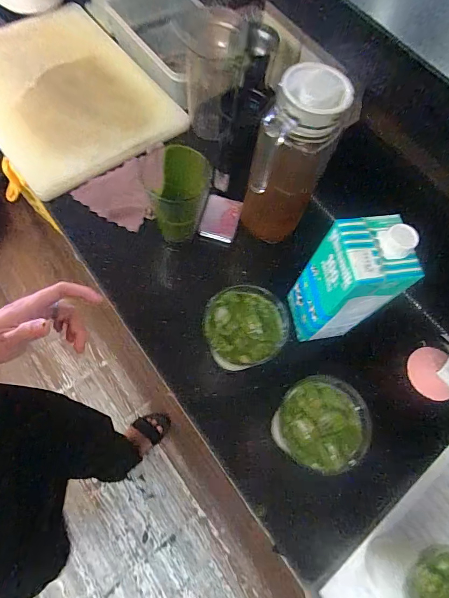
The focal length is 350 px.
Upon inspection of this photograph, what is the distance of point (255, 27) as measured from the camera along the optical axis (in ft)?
1.91

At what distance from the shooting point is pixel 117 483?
119.6 centimetres

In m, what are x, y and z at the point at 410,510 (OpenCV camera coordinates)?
(0.235, 0.266, 0.447)

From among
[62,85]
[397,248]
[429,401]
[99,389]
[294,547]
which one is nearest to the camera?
[397,248]

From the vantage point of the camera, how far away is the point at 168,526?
3.840 feet

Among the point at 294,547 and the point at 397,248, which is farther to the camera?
the point at 294,547

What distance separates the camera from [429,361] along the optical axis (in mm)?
528

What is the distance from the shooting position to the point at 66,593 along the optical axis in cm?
107.1

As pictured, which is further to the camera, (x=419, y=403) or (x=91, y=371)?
(x=91, y=371)

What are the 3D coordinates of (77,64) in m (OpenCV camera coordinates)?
(-0.282, -0.450, 0.679)

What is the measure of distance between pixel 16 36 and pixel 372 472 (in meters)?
0.99

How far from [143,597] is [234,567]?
0.29 meters

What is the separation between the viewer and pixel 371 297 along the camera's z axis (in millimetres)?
389

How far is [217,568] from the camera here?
1142mm

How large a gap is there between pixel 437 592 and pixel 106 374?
1.18 m

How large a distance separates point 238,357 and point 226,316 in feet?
0.16

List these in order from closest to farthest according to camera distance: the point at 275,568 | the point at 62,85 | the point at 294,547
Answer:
1. the point at 294,547
2. the point at 62,85
3. the point at 275,568

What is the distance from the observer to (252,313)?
0.40 m

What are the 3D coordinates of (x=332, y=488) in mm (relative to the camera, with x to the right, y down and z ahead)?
(150, 262, 491)

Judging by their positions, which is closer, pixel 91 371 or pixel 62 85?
pixel 62 85

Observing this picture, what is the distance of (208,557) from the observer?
45.23 inches

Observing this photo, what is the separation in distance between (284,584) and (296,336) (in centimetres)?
102.6

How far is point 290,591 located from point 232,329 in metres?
1.14
